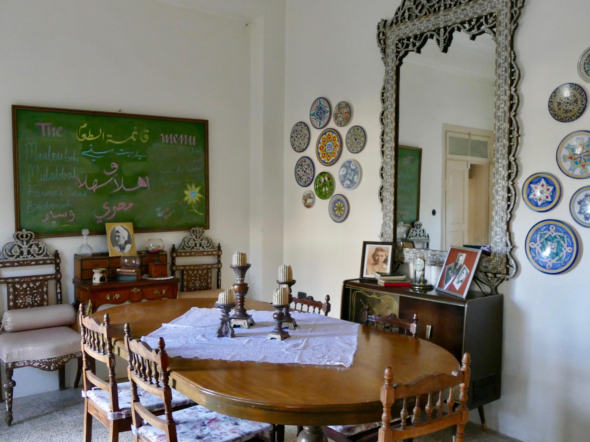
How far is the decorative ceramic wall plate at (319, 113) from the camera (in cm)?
467.2
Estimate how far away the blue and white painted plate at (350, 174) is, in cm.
437.9
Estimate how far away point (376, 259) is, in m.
3.94
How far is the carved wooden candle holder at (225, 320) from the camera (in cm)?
257.6
